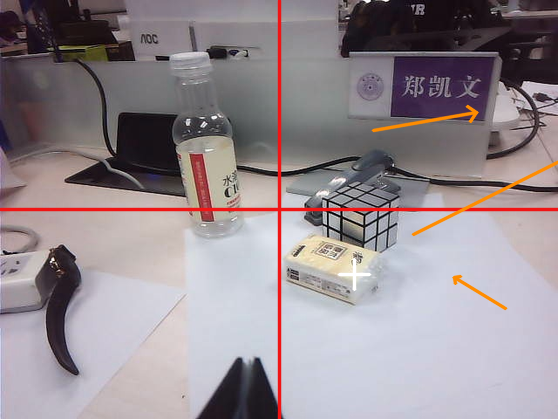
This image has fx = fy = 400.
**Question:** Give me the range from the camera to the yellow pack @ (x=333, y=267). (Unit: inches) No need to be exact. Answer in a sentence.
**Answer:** The yellow pack @ (x=333, y=267) sits about 14 inches away.

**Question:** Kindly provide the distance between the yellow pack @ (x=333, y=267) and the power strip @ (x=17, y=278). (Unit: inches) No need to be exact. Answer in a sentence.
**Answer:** That's roughly 11 inches.

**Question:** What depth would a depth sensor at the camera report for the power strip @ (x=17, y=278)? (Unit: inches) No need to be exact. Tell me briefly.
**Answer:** About 14 inches from the camera.

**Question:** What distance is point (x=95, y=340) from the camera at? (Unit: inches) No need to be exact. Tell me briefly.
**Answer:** Roughly 13 inches.

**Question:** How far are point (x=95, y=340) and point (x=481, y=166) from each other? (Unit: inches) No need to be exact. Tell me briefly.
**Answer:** roughly 20 inches

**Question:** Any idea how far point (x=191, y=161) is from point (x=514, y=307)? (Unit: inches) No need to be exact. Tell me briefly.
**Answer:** approx 13 inches

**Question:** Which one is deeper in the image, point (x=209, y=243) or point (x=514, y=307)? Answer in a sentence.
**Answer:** It's point (x=209, y=243).

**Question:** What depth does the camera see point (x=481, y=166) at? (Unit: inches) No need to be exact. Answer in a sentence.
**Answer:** That's 22 inches.

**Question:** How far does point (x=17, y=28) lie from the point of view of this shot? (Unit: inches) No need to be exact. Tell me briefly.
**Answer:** Maybe 128 inches.

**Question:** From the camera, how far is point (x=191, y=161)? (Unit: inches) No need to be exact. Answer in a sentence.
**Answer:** It's about 17 inches away.

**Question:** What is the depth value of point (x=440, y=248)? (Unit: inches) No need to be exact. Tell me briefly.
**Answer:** 17 inches, roughly.

